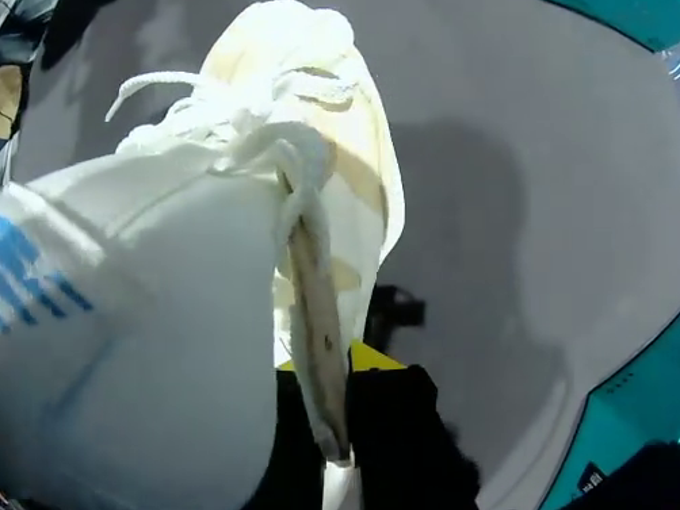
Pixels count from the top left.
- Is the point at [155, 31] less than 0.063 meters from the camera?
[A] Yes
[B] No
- B
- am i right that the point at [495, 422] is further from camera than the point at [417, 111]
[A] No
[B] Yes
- B
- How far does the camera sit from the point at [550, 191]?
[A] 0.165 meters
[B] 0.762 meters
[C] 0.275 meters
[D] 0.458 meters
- A
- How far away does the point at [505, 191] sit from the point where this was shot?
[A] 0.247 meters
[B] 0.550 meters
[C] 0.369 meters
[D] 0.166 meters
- D
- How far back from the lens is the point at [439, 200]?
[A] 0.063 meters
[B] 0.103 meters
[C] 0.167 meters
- C
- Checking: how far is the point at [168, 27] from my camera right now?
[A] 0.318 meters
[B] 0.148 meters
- B
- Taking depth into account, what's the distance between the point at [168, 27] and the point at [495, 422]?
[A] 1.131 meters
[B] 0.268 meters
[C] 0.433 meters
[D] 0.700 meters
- C
